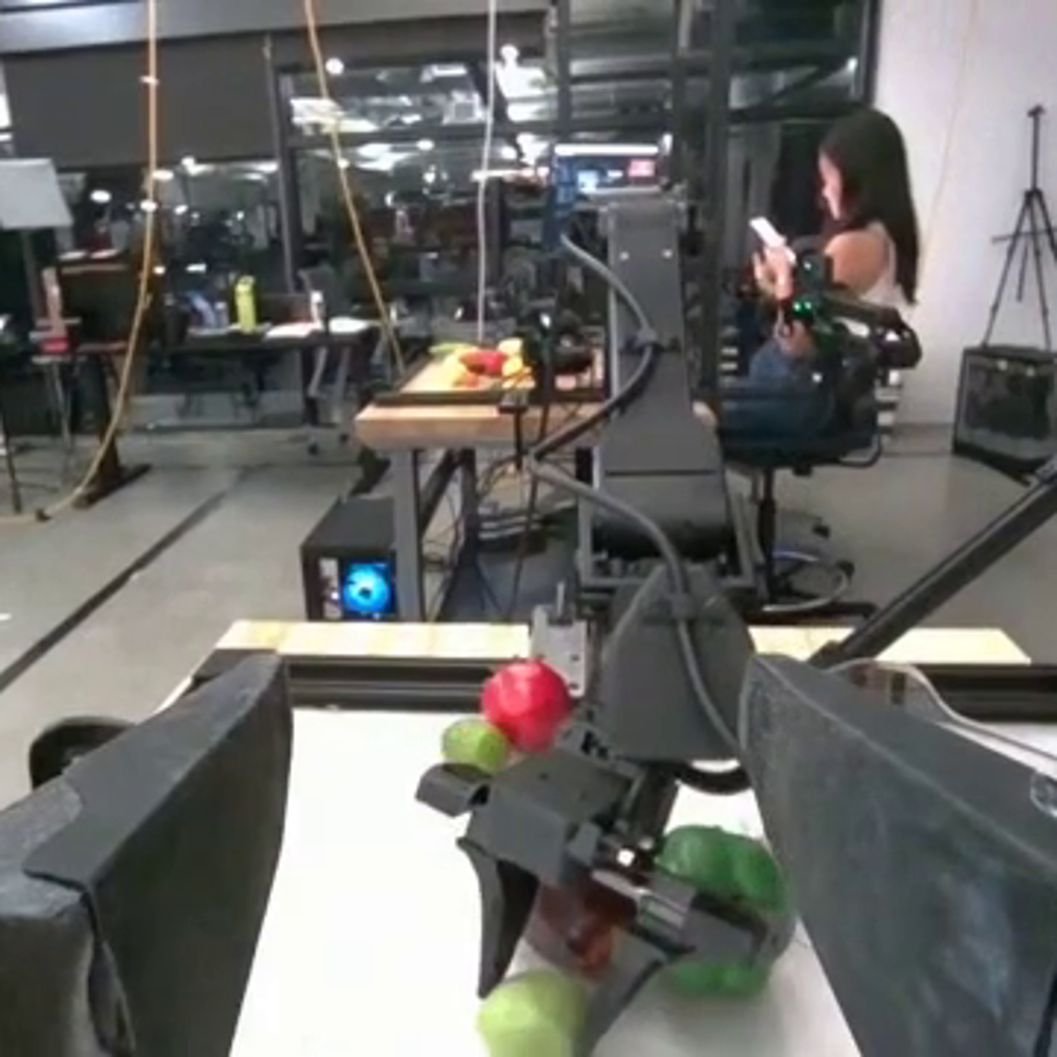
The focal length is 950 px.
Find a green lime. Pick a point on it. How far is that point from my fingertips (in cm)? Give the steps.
Where the fingertips would meet: at (518, 703), depth ≈ 11.0 cm
Green lime: at (532, 1011), depth ≈ 45.9 cm
Ahead = object depth - fingertip depth = 45.9 - 11.0 = 34.9 cm
Right of the fingertips ≈ 4.0 cm
Down from the fingertips ≈ 21.1 cm
Straight-line distance = √(ahead² + right² + down²) = √(34.9² + 4.0² + 21.1²) = 41.0 cm
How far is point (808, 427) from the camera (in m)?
2.30
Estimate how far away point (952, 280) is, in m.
4.75
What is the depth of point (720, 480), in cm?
47.8
